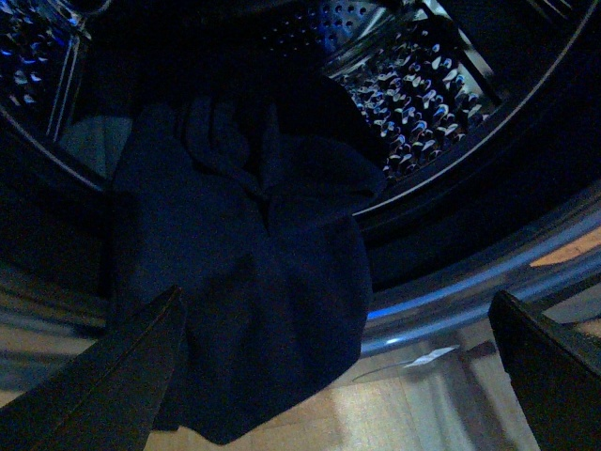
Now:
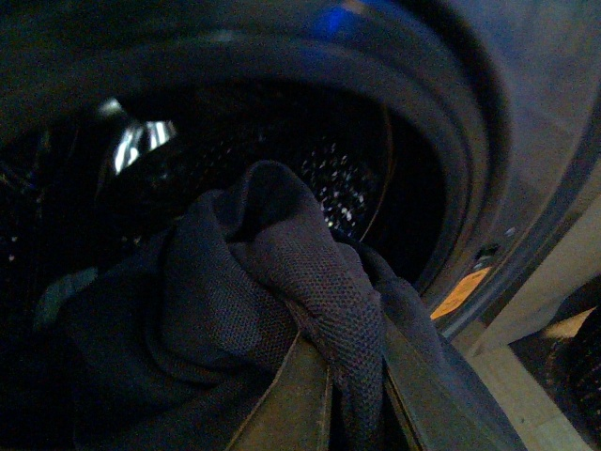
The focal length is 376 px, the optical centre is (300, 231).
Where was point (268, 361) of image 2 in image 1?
moved
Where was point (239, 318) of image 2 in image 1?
moved
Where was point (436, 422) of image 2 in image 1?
on the gripper
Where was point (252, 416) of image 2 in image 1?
on the gripper
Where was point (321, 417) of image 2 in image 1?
on the gripper
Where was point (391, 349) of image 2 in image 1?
on the gripper
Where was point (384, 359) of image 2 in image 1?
on the gripper
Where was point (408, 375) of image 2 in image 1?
on the gripper
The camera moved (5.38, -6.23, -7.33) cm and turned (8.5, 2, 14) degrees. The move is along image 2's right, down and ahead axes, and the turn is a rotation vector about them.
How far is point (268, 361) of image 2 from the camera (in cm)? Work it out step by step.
Match in image 1: it moved, so can't triangulate
Depth ≈ 8.9 cm
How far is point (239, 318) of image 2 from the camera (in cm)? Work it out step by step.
Match in image 1: it moved, so can't triangulate
Depth ≈ 9.2 cm
